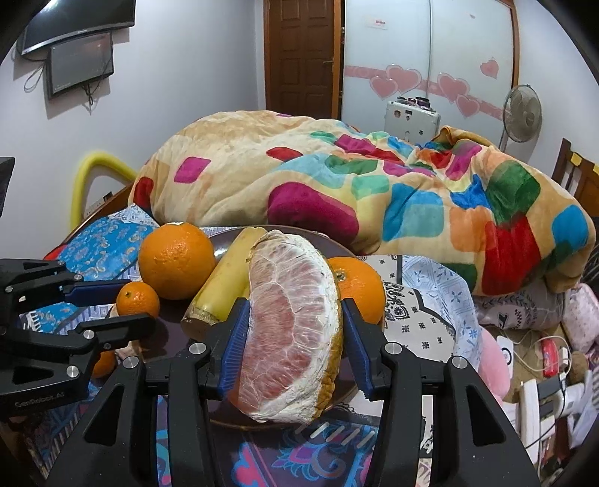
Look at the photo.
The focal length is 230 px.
**Taking depth into account, what's the distance between the surface at (356, 298) and the surface at (213, 366)? No need to be exact.**
92 mm

**Which is more close to camera, the surface at (190, 327) or the surface at (245, 84)?**
The surface at (190, 327)

**Compared with the surface at (261, 94), is the surface at (148, 168) farther from the camera?**
No

**What's the camera's distance to the surface at (213, 366)? No need to be exact.**
70 mm

**The surface at (356, 298): more than 110 mm from the lens or not?**
Yes

**Is the surface at (413, 106) in excess of 700 mm from the lens?**
Yes

